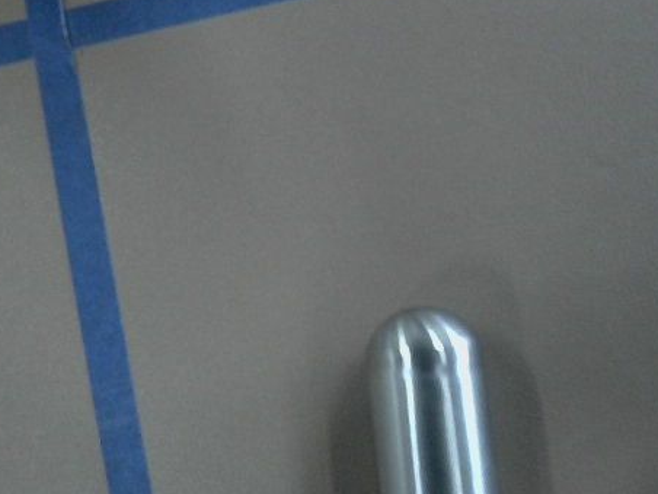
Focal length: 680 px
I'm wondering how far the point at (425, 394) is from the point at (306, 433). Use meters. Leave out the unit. 0.032
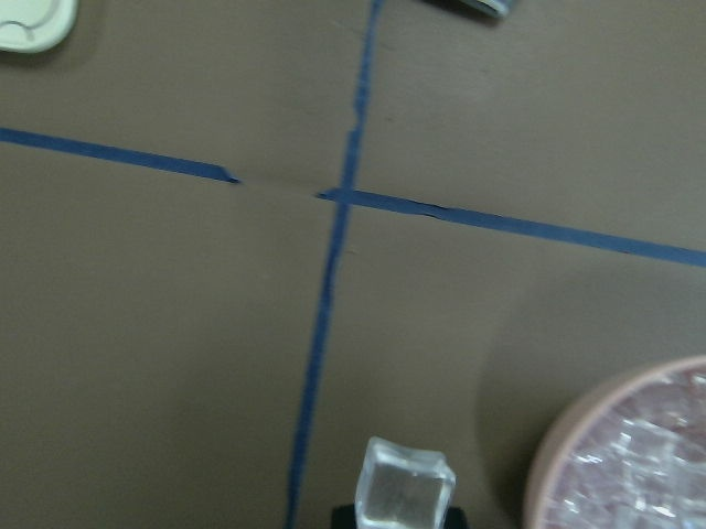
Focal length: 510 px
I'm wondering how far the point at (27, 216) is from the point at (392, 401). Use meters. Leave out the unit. 0.288
